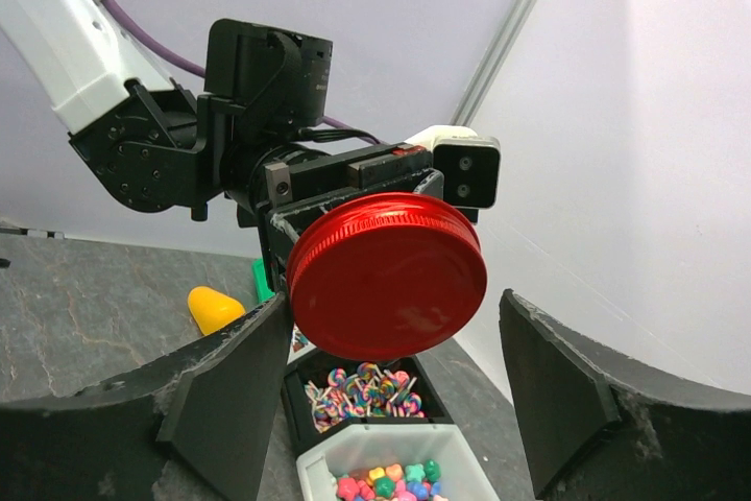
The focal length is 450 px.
From this photo, how wide is the red lid at (x=387, y=273)? Reply in plain English.
Answer:
About 5.8 centimetres.
